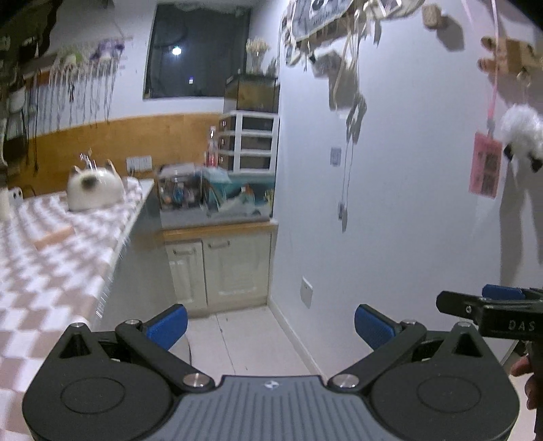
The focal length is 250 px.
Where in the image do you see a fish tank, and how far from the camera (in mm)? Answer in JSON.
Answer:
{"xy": [217, 197], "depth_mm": 1126}

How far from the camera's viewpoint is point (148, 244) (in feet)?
1.942

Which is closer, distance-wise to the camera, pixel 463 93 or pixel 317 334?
pixel 463 93

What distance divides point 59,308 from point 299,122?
3.207 feet

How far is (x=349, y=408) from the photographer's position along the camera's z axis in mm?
49

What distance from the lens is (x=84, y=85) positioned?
1017 millimetres

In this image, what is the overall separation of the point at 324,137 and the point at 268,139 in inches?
15.53

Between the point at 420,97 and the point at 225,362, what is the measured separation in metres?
1.168

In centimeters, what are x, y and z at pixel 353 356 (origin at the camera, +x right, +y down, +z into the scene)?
(26.7, 35.2, 74.3)

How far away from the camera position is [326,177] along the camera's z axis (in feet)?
2.630

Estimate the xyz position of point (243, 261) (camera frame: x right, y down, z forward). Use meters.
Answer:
(-0.139, 0.067, 1.263)

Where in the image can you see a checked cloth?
(51,258)

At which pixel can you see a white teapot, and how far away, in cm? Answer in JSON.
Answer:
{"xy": [93, 190], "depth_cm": 51.7}

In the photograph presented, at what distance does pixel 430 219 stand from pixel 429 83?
298 millimetres

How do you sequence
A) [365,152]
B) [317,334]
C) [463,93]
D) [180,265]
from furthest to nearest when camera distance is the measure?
[180,265], [317,334], [365,152], [463,93]

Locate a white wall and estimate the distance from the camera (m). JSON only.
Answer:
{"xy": [407, 204], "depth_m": 0.511}

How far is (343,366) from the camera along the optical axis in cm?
79.6

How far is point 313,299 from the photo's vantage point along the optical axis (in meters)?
0.969

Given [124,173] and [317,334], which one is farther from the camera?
[124,173]

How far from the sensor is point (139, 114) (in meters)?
1.273

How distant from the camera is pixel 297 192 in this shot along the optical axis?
1.005 meters
